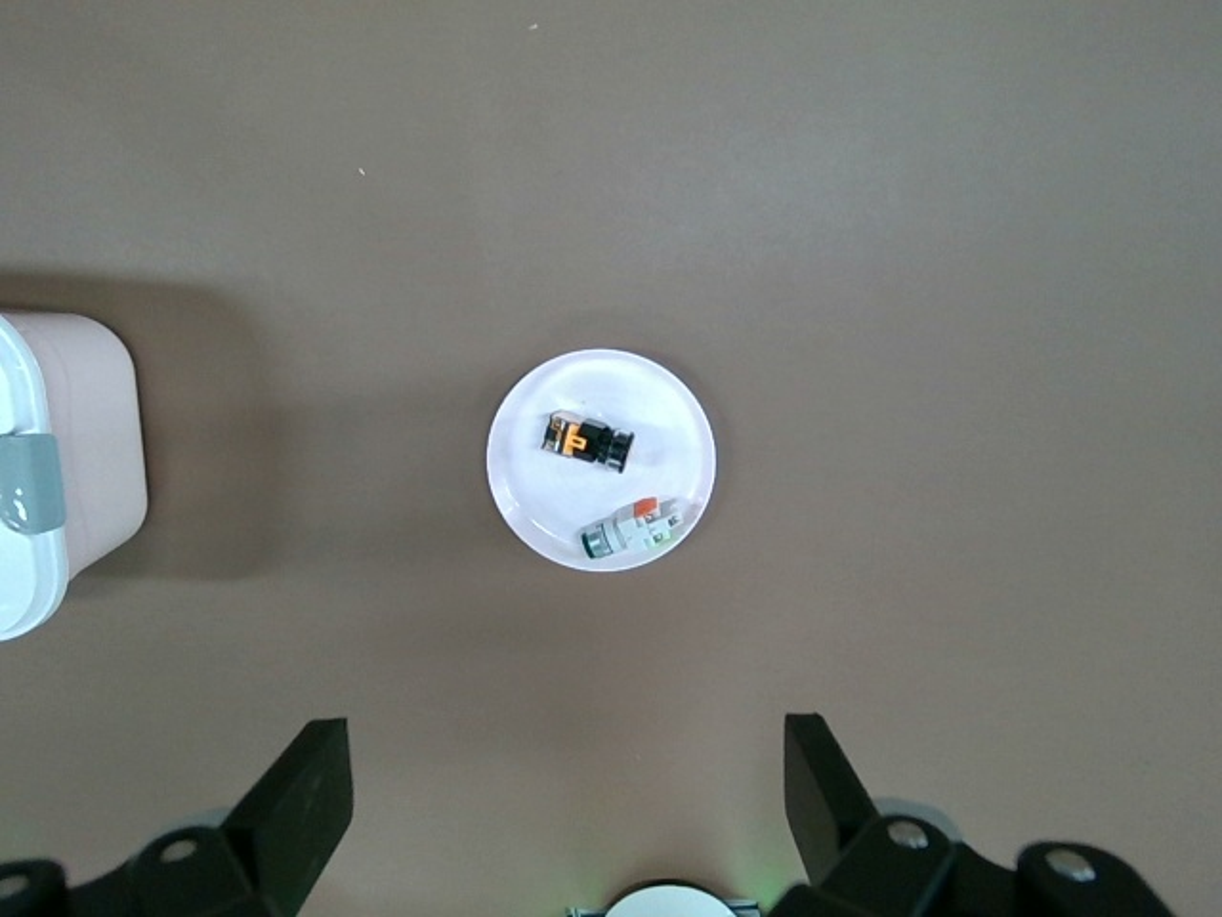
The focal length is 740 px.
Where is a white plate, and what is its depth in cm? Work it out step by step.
Pixel: (526, 490)
Opposite edges: (487, 461), (716, 461)
Apparent size = 716 − 487 = 229 px
Actual size ≈ 18.6 cm
Depth = focal length × actual size ÷ apparent size = 740 × 18.6 ÷ 229 = 60.1 cm
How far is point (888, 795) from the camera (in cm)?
68.2
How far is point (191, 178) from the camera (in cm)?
57.0
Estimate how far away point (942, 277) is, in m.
0.569
